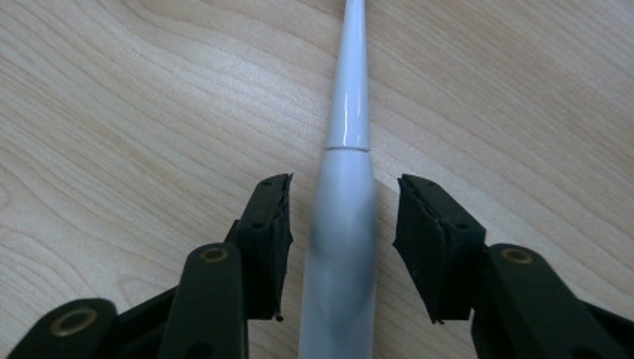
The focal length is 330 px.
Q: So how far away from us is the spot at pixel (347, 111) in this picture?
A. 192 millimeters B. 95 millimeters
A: B
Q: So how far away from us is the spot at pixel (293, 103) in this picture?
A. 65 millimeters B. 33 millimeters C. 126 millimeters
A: C
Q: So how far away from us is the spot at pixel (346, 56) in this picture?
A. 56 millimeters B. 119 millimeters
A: B
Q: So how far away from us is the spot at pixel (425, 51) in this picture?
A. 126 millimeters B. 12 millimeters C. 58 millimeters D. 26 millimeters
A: A
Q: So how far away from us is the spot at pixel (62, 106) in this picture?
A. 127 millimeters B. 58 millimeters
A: A
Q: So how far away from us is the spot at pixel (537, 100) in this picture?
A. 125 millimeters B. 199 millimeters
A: A
